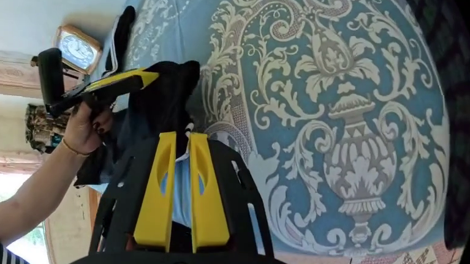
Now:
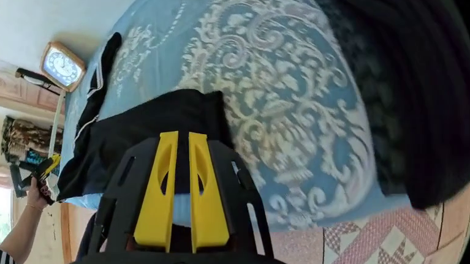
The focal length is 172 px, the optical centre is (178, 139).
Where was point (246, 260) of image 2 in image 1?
on the gripper
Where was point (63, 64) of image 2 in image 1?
[77, 46]
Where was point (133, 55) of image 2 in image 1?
[149, 29]
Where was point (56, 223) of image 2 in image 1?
[84, 204]
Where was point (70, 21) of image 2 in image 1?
[79, 1]
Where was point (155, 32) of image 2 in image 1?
out of view
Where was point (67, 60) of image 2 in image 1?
[81, 43]
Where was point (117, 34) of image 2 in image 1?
[130, 8]
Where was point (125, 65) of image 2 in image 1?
[141, 41]
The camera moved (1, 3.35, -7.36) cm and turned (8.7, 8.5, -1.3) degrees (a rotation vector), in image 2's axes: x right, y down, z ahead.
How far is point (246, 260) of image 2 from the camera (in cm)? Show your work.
In image 1: it moves with the camera, so can't triangulate
Estimated depth ≈ 4.6 cm
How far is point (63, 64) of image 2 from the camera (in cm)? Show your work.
In image 1: (77, 46)
Lens distortion: too large to triangulate
Estimated depth ≈ 103.8 cm
